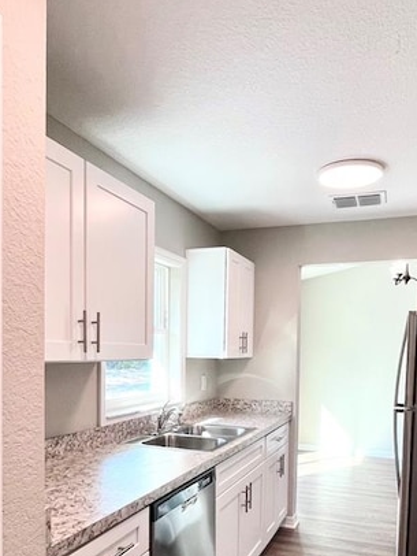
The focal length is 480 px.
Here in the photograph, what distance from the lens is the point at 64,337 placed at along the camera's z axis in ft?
5.85

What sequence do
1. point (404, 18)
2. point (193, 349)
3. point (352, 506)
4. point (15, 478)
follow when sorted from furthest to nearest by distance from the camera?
1. point (352, 506)
2. point (193, 349)
3. point (404, 18)
4. point (15, 478)

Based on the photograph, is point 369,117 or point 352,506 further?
point 352,506

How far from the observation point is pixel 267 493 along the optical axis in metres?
3.09

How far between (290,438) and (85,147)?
2610 millimetres

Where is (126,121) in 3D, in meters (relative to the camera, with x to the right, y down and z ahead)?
(-0.37, -0.68, 2.40)

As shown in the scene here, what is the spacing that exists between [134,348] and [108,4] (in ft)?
4.19

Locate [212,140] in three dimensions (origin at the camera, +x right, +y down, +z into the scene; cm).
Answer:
(3, -64, 258)

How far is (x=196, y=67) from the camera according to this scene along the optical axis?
1.94 metres

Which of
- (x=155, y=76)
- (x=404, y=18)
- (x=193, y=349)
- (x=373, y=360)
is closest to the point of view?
(x=404, y=18)

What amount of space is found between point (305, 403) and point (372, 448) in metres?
1.17

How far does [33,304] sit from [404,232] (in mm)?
3271

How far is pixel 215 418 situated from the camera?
360 centimetres

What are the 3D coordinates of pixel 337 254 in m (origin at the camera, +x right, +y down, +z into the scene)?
(1.04, -0.15, 3.97)

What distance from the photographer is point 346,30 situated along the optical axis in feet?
5.63

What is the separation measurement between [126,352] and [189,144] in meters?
1.13

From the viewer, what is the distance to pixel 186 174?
307 cm

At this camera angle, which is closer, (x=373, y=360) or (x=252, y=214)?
(x=252, y=214)

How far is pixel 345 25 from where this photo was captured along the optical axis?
1.69 m

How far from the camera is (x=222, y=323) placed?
11.4 feet

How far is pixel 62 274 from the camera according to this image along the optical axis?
1.78 metres

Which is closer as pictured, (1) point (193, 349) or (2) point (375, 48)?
(2) point (375, 48)

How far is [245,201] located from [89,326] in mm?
1919
